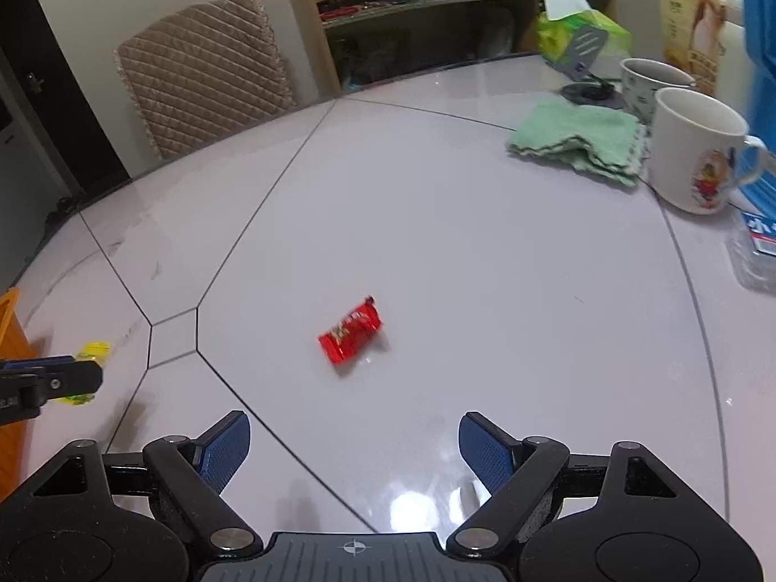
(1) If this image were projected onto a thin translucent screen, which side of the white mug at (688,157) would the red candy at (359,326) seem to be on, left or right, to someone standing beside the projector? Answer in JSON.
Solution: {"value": "left"}
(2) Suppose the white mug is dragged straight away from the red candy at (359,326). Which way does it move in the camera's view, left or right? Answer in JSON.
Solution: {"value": "right"}
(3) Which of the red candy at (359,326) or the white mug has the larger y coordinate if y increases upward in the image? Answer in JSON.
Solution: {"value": "the white mug"}
